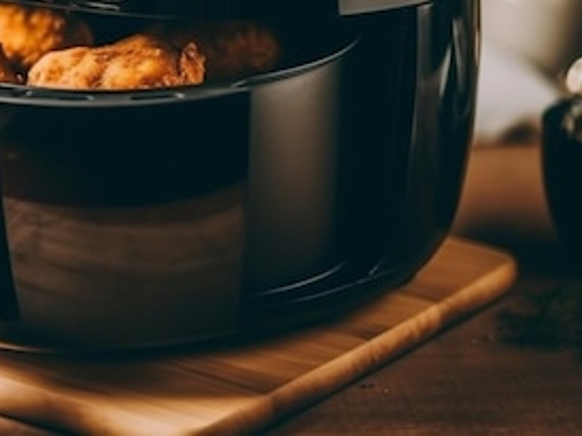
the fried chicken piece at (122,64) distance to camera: 1.4 meters
